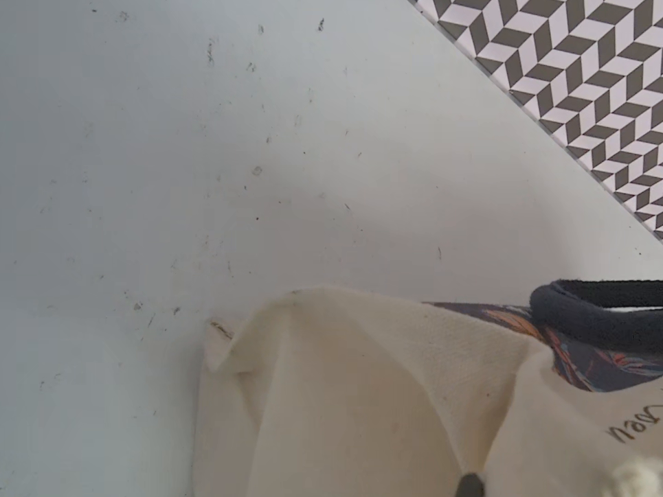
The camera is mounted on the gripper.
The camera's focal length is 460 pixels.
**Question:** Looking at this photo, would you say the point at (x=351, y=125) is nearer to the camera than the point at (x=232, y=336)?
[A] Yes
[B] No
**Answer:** [B] No

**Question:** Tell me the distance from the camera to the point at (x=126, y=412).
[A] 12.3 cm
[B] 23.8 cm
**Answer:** [B] 23.8 cm

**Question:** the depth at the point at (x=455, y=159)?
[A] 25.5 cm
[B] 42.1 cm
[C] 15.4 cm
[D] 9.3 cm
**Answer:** [B] 42.1 cm

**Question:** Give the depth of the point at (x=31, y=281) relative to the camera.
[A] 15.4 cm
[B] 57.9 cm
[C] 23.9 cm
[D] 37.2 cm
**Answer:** [C] 23.9 cm

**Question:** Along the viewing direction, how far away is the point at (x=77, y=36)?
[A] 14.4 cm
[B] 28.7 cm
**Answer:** [B] 28.7 cm

